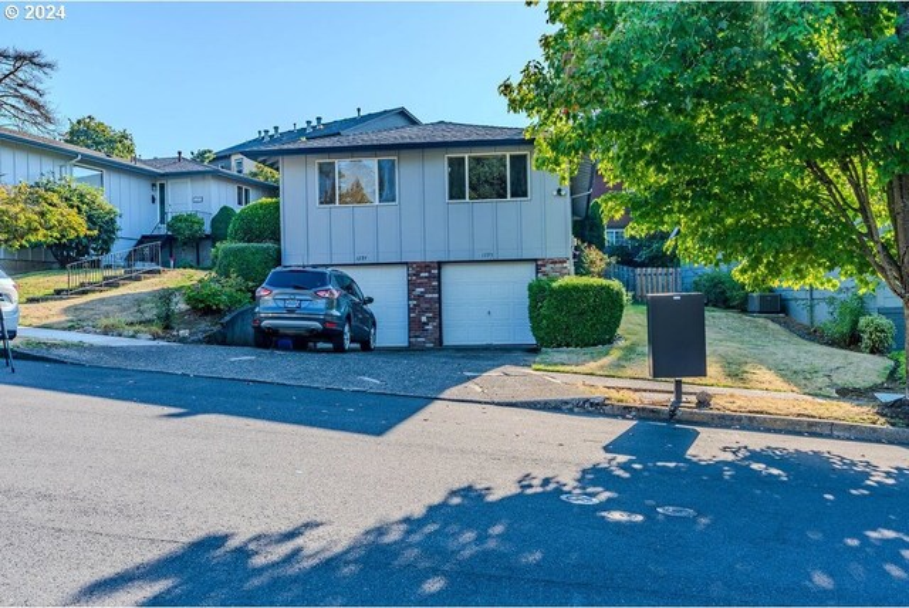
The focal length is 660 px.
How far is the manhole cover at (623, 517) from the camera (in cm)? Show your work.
Opposite edges: (598, 514), (643, 519)
Physical size ~ 31.1 cm
Apparent size = sqrt((643 - 598)**2 + (519 - 514)**2) = 45 px
Depth = focal length * physical size / apparent size = 660 * 31.1 / 45 = 456.1 cm
